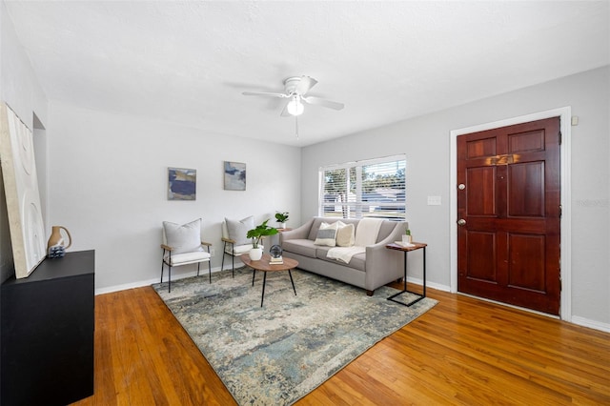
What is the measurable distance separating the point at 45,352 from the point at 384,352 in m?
2.31

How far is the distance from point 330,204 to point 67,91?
423 cm

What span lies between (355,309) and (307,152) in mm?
3734

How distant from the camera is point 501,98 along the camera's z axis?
302cm

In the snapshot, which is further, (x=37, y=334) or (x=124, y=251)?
(x=124, y=251)

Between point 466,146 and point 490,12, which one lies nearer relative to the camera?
point 490,12

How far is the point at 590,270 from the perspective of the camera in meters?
2.48

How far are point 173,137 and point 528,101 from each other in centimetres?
477

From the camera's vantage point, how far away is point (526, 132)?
2.86m

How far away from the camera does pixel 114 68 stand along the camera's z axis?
2.39 metres

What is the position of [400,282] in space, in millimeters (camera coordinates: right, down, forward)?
(1469, 1221, 3893)

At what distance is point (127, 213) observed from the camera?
3680mm

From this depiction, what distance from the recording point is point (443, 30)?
1874mm

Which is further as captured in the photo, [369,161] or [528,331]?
[369,161]

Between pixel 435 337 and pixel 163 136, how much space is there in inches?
174

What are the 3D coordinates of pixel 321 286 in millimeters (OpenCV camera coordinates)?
(241, 1205, 3668)

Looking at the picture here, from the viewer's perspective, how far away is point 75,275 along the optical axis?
1.61 m

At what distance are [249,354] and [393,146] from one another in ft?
11.5

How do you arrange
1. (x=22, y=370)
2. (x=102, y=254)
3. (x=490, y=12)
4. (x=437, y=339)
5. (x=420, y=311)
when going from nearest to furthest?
(x=22, y=370) → (x=490, y=12) → (x=437, y=339) → (x=420, y=311) → (x=102, y=254)

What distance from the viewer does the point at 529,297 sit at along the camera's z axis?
9.29 feet

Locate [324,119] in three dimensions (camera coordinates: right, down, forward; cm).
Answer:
(30, -128, 389)

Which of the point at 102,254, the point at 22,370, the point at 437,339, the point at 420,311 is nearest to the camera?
the point at 22,370

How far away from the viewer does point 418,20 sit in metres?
1.77
